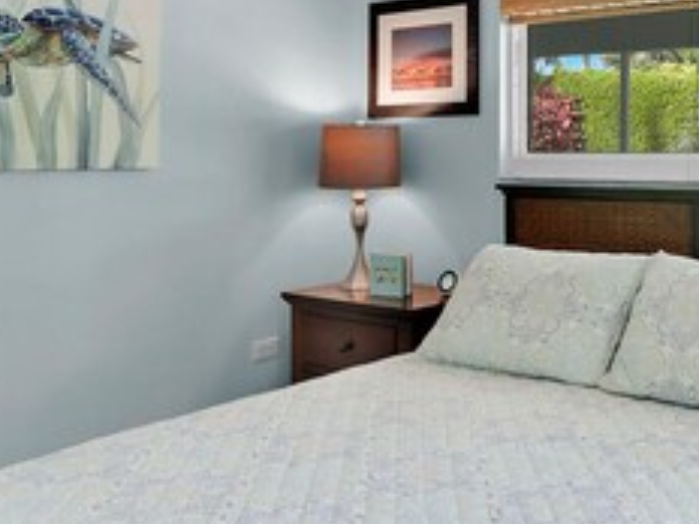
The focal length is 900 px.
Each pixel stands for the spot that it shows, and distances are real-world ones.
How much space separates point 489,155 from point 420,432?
1.67 m

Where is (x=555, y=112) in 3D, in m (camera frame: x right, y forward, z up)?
(0.81, 3.46, 0.58)

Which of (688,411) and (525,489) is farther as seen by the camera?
(688,411)

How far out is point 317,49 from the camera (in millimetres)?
4047

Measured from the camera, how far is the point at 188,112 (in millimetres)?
3697

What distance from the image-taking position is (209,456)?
2141 millimetres

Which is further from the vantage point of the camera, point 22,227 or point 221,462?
point 22,227

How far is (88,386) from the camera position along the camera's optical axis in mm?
3576

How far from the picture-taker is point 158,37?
3.56m

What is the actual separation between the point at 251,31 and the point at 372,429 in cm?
212

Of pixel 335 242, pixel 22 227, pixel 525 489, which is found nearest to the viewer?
pixel 525 489

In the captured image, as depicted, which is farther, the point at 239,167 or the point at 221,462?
the point at 239,167

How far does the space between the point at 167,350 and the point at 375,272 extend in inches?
32.3

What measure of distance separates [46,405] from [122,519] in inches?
69.3

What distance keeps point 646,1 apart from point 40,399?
2469 mm

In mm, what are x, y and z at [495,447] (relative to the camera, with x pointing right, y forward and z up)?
(332, 2059, -405)

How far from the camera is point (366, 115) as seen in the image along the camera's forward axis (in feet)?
13.6

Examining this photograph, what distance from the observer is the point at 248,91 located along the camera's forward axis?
3859mm

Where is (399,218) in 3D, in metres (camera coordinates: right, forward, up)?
(0.23, 3.99, 0.19)

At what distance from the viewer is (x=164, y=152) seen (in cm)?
365

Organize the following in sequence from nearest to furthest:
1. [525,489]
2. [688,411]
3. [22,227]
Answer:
[525,489]
[688,411]
[22,227]

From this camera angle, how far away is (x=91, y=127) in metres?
3.44

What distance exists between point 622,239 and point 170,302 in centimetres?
173
